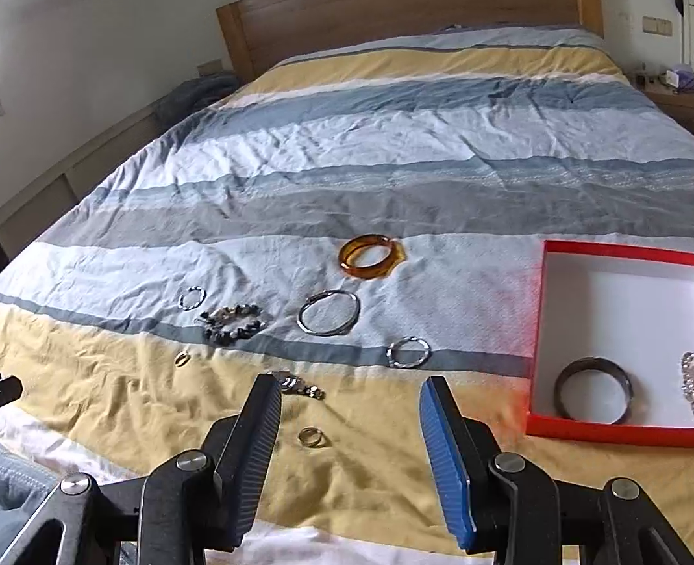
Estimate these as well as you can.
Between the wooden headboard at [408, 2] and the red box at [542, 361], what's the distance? Roughly 1749mm.
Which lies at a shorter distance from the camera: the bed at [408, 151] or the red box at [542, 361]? The red box.
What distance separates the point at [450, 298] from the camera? Roughly 412mm.
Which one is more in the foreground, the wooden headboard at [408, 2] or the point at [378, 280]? The point at [378, 280].
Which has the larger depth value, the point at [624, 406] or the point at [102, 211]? The point at [102, 211].
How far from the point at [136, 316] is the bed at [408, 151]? Roughly 563mm.
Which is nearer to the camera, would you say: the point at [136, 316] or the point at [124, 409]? The point at [124, 409].
